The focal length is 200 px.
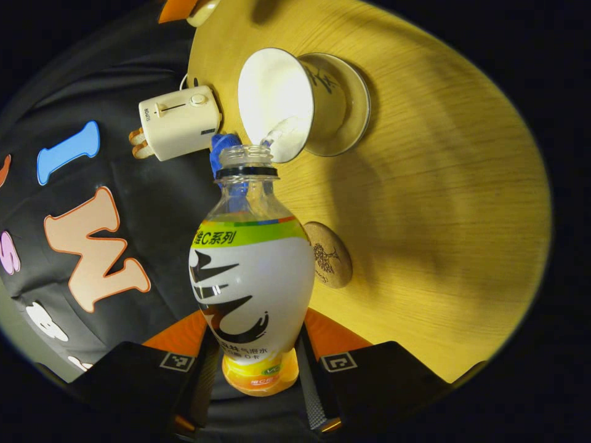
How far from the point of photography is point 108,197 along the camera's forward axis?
1.325 feet

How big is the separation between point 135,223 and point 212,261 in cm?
60.4

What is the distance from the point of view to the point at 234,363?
0.284ft

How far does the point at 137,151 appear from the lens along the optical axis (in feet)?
1.14

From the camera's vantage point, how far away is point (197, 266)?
0.07 metres

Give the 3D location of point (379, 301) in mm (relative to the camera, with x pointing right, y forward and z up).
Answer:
(116, 227, -117)

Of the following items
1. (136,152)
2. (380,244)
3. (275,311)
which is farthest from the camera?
(136,152)

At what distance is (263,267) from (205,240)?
0.093ft

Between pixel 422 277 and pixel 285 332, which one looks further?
pixel 422 277

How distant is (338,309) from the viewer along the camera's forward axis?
32.8cm

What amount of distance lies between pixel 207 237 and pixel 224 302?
0.03 m

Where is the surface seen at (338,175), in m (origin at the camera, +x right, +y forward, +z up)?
(0.048, 0.209, 0.057)

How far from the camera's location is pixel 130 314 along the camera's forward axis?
17.09 inches

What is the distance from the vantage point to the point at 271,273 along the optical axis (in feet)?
0.25

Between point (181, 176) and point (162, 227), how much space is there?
0.664 feet

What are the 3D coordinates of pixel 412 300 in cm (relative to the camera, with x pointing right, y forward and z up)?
(13.6, 17.7, -9.7)

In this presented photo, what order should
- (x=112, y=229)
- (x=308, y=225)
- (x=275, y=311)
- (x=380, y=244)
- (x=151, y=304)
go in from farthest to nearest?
(x=151, y=304), (x=112, y=229), (x=308, y=225), (x=380, y=244), (x=275, y=311)

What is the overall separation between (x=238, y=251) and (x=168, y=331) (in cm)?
7.1

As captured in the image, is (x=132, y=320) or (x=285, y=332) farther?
(x=132, y=320)

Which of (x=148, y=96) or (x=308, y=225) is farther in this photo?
(x=148, y=96)

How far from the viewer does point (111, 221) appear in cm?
41.1

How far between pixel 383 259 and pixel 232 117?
1.342 feet

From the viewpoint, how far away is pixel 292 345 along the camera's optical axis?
0.09 m
